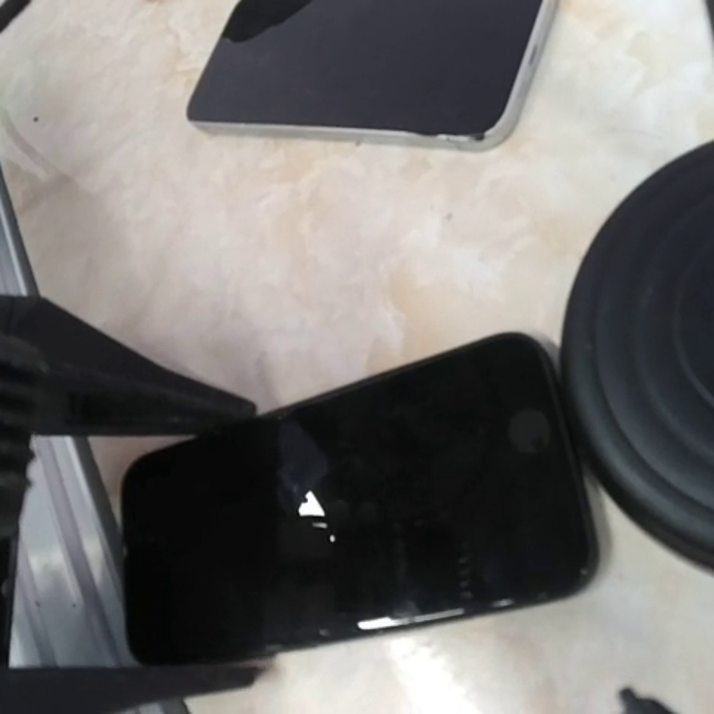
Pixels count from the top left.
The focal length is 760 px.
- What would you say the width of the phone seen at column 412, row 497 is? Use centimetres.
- 6.9 centimetres.
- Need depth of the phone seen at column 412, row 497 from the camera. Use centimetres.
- 19.5 centimetres.
